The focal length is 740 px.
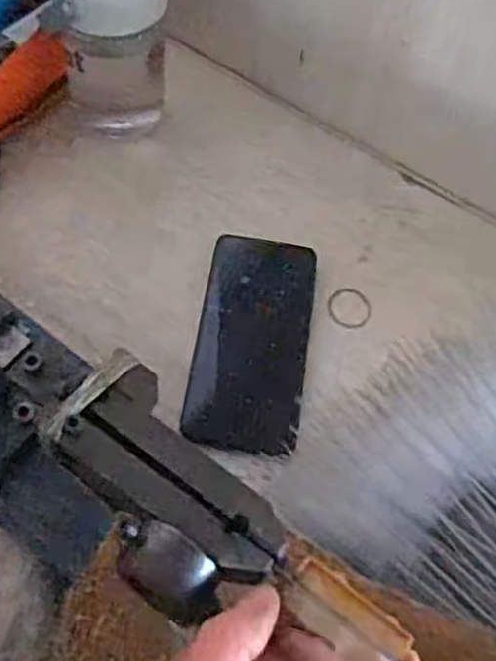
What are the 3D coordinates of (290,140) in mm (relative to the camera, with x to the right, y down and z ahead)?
(37, -166, 640)

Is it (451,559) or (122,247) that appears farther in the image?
(122,247)

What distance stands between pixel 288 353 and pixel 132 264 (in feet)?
0.475

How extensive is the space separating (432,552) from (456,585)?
0.064 ft

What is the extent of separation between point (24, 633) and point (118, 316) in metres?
0.222

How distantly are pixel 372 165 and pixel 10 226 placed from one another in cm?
30.3

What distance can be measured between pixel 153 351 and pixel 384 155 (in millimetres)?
258

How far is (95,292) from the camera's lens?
1.835 ft

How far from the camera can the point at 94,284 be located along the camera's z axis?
0.562m

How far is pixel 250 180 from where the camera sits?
2.035 ft

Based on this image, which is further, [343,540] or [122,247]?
[122,247]

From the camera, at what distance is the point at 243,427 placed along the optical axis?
496mm

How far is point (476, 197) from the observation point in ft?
1.953

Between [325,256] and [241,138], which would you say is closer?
[325,256]

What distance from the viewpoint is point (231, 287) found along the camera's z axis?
54.3cm

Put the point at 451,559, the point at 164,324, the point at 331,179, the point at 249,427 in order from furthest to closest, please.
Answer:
1. the point at 331,179
2. the point at 164,324
3. the point at 249,427
4. the point at 451,559

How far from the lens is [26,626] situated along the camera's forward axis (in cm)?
42.8

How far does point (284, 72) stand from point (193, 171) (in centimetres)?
11.8

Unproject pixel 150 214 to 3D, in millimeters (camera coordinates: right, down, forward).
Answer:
(-79, -94, 595)

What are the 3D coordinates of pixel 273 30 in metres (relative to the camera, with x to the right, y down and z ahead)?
(0.021, -0.252, 0.606)

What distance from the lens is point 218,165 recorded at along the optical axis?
624 mm

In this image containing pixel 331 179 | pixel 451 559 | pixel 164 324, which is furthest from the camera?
pixel 331 179

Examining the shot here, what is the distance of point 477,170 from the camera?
0.584 metres
